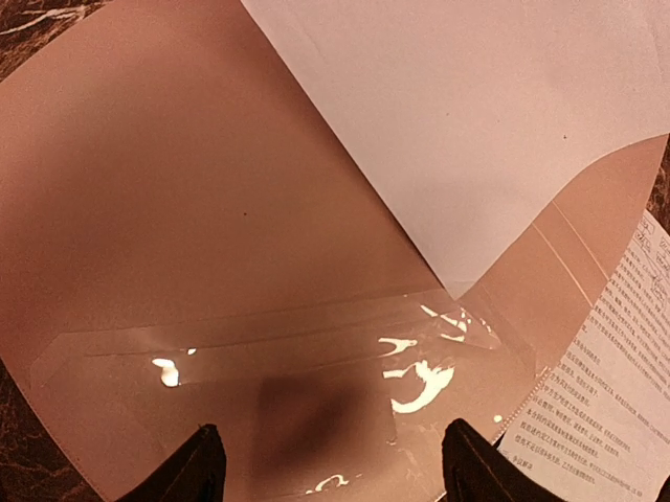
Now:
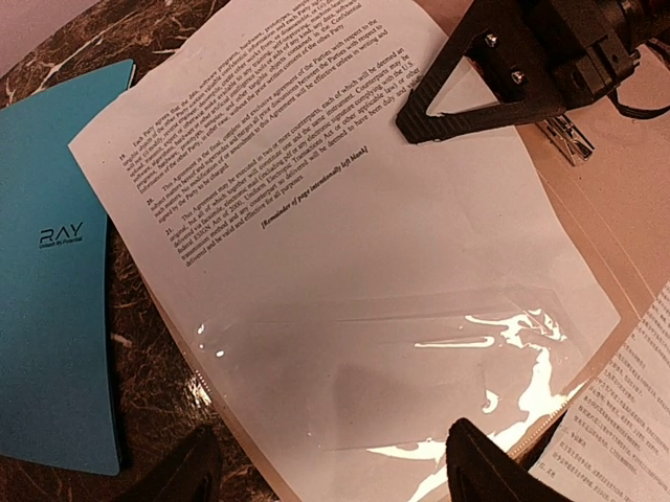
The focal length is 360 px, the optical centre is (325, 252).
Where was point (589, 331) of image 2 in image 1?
[530, 330]
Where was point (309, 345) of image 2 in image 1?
[158, 385]
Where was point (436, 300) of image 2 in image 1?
[316, 314]
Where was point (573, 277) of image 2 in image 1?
[505, 264]
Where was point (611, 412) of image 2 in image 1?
[562, 421]
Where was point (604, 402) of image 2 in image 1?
[553, 412]
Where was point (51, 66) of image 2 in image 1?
out of view
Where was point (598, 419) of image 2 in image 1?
[546, 434]
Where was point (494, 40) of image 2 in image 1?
out of view
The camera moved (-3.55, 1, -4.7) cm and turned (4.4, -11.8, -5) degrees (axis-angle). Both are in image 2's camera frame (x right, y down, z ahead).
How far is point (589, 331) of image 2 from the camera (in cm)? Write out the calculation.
Match in image 1: (530, 330)
Lens distortion: too large to triangulate
Depth ≈ 16.7 cm
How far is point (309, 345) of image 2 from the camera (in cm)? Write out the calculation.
Match in image 1: (158, 385)
Lens distortion: too large to triangulate
Depth ≈ 17.8 cm
